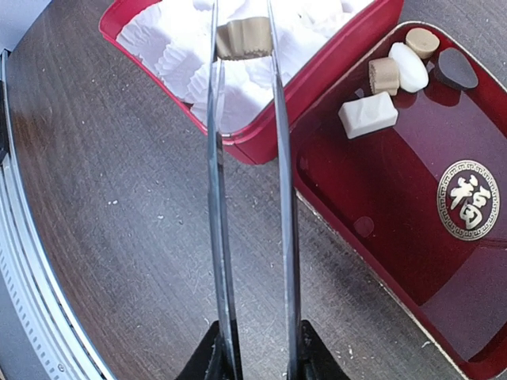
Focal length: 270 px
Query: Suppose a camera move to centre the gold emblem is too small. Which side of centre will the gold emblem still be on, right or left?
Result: Right
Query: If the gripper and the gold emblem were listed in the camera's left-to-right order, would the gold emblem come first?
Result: No
